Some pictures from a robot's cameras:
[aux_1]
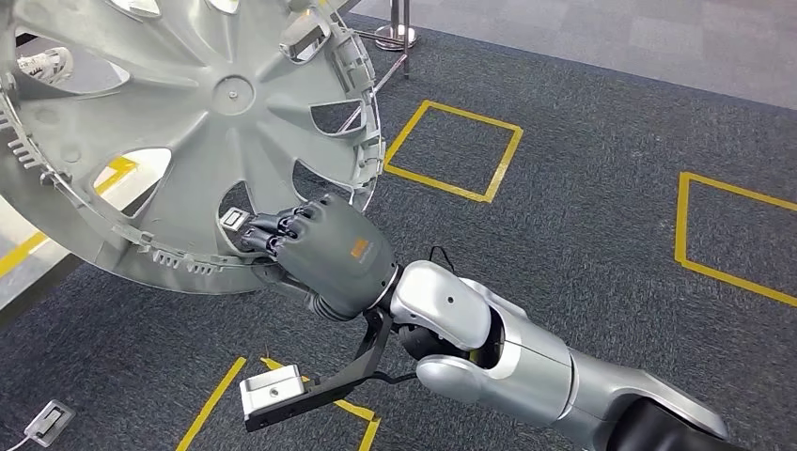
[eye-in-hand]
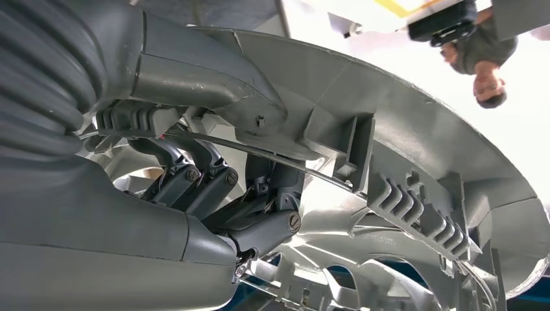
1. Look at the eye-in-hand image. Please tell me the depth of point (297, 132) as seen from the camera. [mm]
Somewhere near 130 millimeters.
